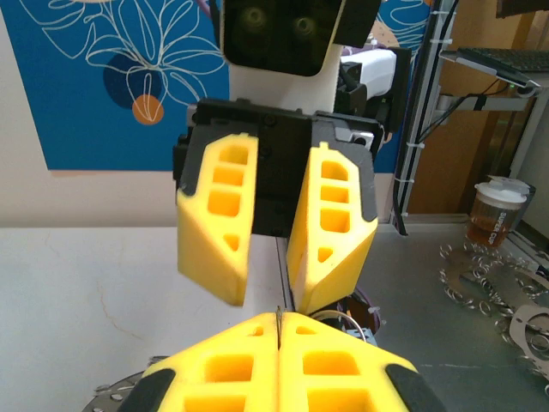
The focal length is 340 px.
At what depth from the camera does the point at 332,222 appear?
0.12m

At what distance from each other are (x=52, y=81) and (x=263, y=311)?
1.935 feet

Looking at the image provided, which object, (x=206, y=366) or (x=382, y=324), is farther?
(x=382, y=324)

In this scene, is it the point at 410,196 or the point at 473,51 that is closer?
the point at 473,51

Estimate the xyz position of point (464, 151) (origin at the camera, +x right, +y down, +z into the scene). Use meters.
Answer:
(0.567, -0.161, 1.002)

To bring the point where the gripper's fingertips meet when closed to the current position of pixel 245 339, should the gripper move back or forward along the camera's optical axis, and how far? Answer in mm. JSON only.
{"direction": "back", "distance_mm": 18}

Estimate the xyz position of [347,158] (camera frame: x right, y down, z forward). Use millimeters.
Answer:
(30, -20, 141)

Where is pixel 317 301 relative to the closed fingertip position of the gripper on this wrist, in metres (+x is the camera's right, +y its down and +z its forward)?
(0.012, -0.004, 0.014)

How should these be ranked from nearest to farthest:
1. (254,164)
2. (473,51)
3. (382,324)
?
(254,164), (382,324), (473,51)

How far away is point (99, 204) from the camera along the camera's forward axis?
0.77m

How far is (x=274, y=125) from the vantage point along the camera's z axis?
0.15 meters

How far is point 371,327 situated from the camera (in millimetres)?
535

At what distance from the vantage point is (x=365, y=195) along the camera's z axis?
12.9cm

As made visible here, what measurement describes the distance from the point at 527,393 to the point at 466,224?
1.505 ft

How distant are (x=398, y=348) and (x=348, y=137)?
45.5 centimetres

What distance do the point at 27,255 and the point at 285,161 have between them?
71.4 cm

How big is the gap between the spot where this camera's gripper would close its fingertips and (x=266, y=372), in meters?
0.03

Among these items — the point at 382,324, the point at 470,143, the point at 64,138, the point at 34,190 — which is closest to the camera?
the point at 382,324

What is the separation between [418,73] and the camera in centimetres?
66.8

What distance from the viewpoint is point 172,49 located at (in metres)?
0.63

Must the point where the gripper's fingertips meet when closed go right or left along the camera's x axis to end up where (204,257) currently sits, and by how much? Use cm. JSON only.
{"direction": "left", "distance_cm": 2.4}

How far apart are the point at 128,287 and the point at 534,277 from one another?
750 mm

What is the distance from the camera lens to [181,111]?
0.69 m

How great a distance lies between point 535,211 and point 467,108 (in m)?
1.98

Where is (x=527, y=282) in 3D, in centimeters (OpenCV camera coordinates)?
(47.0, 14.4, 62.1)

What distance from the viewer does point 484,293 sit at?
1.966 ft

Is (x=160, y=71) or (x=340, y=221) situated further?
(x=160, y=71)
